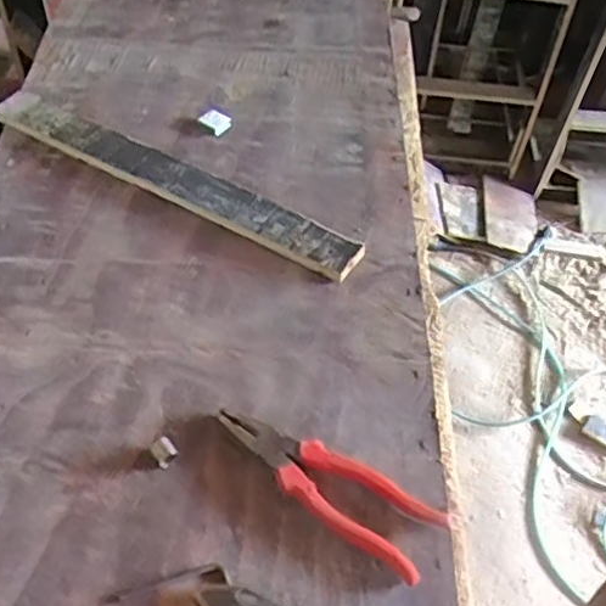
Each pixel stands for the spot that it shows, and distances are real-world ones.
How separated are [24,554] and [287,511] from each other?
18.6cm

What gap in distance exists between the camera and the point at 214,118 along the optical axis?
2.578ft

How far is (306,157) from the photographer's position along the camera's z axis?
77.0cm

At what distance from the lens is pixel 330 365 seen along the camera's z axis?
610 millimetres

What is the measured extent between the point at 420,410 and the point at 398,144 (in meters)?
0.326

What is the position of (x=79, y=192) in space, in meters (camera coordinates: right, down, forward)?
(-0.226, -0.111, 0.722)

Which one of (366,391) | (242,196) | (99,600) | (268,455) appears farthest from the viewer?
(242,196)

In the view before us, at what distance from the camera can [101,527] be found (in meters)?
0.518

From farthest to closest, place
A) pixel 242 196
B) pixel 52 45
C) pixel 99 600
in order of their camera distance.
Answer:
pixel 52 45 → pixel 242 196 → pixel 99 600

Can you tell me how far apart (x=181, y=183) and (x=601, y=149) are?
1.577 m

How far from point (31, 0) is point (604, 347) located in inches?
58.33

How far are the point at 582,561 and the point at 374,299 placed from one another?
3.477 feet

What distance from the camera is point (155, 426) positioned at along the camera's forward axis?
0.569 metres

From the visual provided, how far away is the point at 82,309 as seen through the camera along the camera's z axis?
2.075 ft

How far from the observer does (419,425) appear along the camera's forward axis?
1.895 feet

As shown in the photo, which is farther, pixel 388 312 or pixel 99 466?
pixel 388 312

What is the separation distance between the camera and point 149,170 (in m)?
0.731

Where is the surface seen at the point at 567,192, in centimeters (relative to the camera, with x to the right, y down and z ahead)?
(76.1, -31.7, 201.6)

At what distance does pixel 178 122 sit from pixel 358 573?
0.522m

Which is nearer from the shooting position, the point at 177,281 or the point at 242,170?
the point at 177,281

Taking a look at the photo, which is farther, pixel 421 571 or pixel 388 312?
pixel 388 312

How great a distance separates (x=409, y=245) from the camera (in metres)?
0.690

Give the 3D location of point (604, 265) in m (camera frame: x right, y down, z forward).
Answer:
(0.824, -0.102, 1.919)
